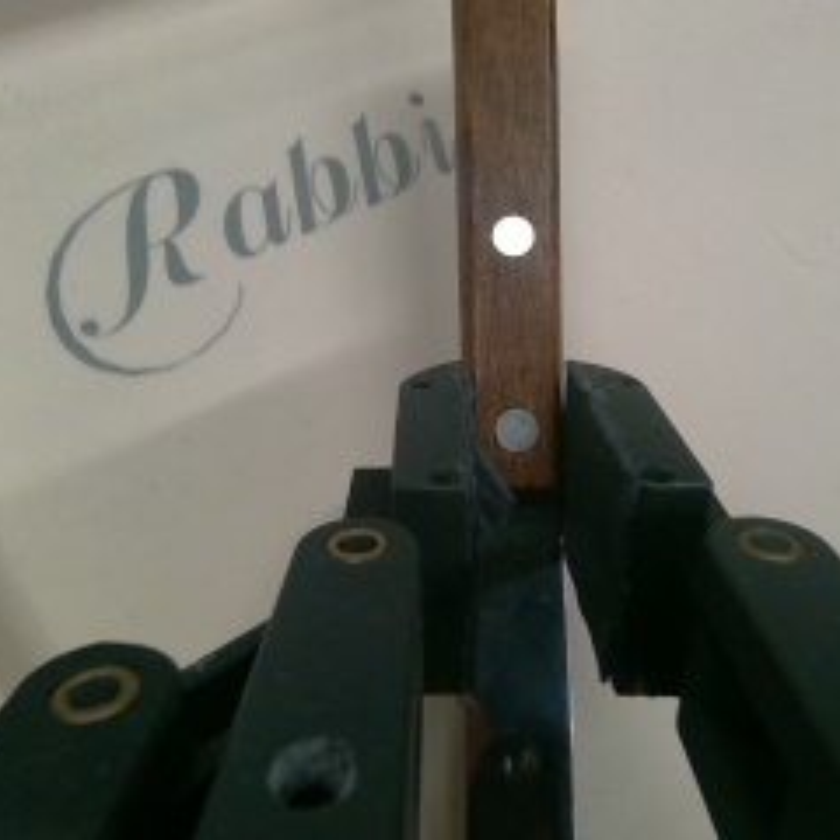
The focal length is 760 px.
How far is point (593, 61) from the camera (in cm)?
16.0
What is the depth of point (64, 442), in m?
0.11
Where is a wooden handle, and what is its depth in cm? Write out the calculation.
Pixel: (495, 323)
Opposite edges: (458, 249), (556, 247)
Apparent size = sqrt((556 - 458)^2 + (249 - 247)^2) = 98 px
Physical size: about 1.3 cm
Depth = focal length * physical size / apparent size = 760 * 1.3 / 98 = 10.1 cm
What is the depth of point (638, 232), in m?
0.15
